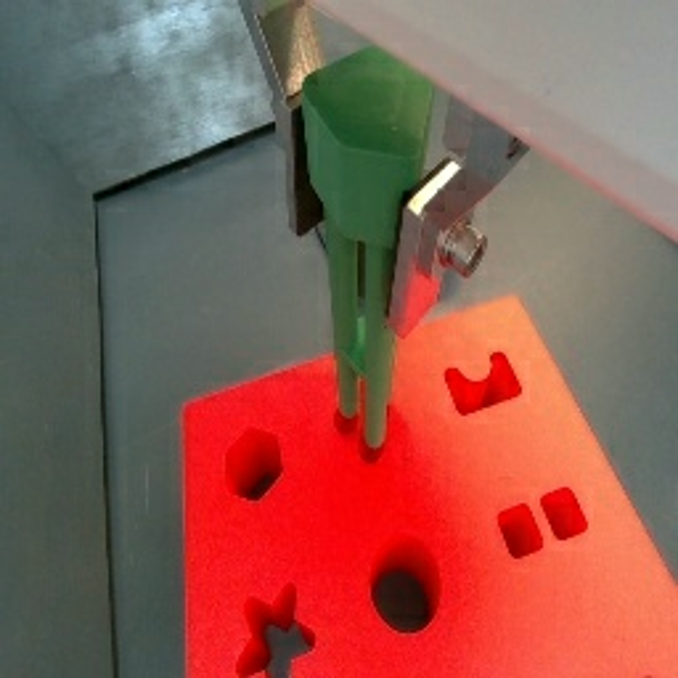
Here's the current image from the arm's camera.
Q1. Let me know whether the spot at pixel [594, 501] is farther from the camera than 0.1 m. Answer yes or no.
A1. yes

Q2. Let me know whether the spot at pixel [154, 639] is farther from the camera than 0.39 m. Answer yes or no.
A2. no

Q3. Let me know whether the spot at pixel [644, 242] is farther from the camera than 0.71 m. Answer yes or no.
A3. no

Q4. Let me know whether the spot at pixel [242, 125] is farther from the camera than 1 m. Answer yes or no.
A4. no

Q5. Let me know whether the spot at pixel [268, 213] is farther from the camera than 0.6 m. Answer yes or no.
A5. no

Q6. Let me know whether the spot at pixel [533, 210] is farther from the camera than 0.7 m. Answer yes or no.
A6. no

